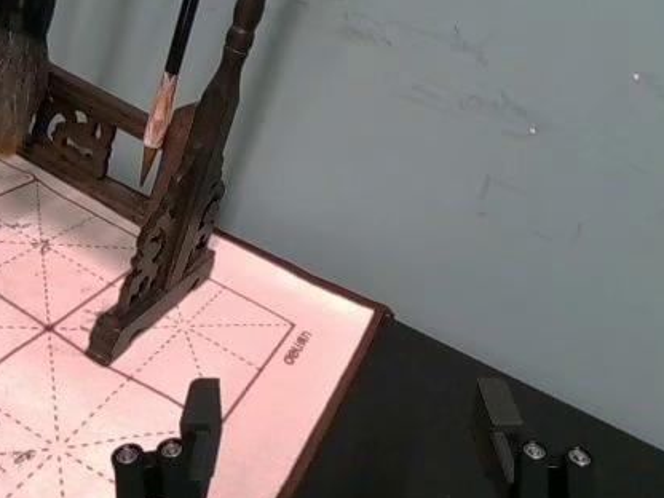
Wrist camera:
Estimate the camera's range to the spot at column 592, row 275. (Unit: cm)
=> 39.5 centimeters
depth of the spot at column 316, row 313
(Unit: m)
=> 0.403 meters
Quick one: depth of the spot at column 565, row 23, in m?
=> 0.350 meters
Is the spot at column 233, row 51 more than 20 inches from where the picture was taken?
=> No
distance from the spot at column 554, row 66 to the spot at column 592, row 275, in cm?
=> 13.2 centimeters
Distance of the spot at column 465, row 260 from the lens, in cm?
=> 41.5 centimeters
